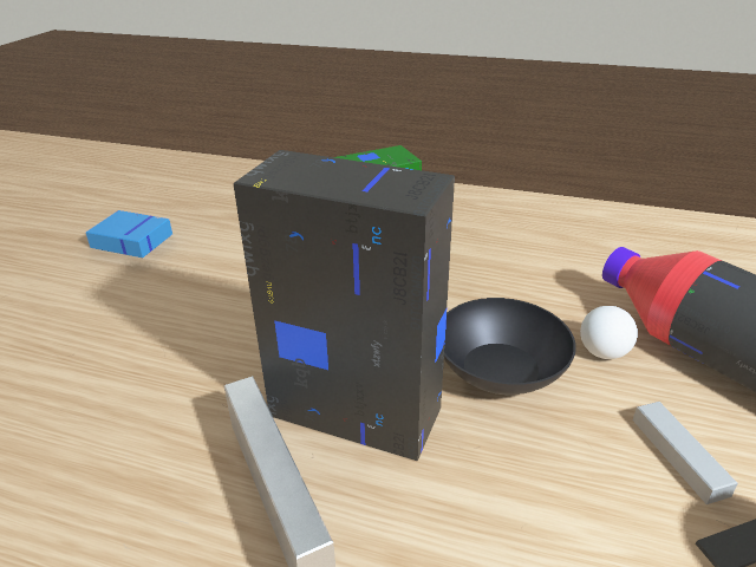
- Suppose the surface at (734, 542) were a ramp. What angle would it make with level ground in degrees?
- ~0°
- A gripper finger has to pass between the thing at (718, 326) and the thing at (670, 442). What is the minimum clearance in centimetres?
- ~5 cm
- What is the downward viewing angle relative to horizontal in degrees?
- ~34°
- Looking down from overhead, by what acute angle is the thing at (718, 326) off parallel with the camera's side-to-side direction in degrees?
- ~53°
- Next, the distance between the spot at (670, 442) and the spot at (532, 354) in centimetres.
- ~11 cm
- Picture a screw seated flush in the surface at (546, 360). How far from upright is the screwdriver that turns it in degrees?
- ~44°
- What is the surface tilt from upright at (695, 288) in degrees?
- ~48°
